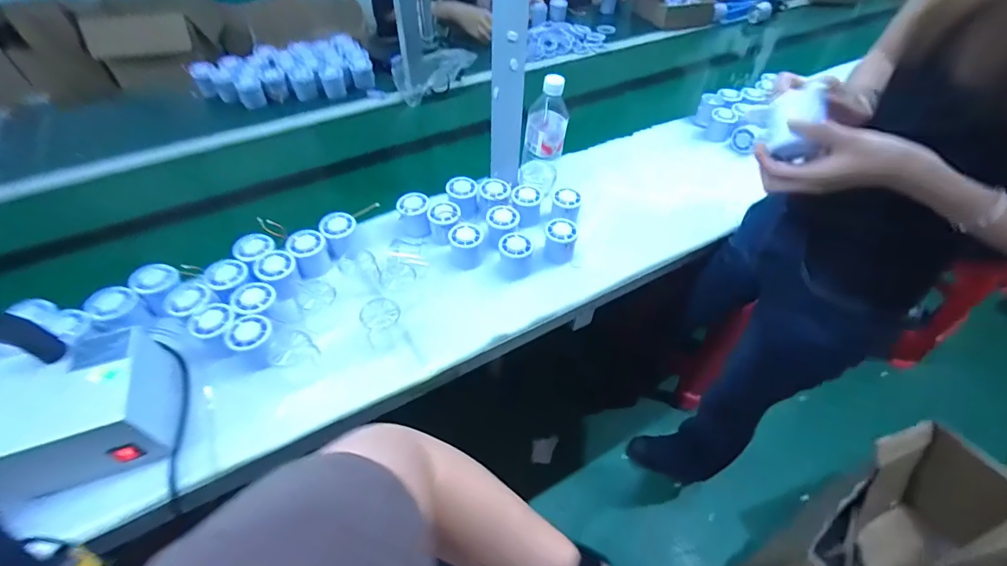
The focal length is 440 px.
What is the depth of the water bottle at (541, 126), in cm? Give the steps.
Edges: (557, 73), (534, 186)
Actual span ≈ 20.9 cm
Span in the image = √((557 − 534)² + (186 − 73)²) = 115 px
Distance from the camera = focal length × actual span ÷ span in the image = 440 × 20.9 ÷ 115 = 80.0 cm
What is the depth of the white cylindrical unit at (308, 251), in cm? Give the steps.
Edges: (299, 230), (321, 275)
Actual span ≈ 8.1 cm
Span in the image = √((321 − 299)² + (275 − 230)²) = 50 px
Distance from the camera = focal length × actual span ÷ span in the image = 440 × 8.1 ÷ 50 = 71.3 cm
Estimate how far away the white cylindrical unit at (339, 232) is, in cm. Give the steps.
Edges: (337, 211), (336, 258)
Actual span ≈ 7.9 cm
Span in the image = √((337 − 336)² + (258 − 211)²) = 47 px
Distance from the camera = focal length × actual span ÷ span in the image = 440 × 7.9 ÷ 47 = 74.0 cm
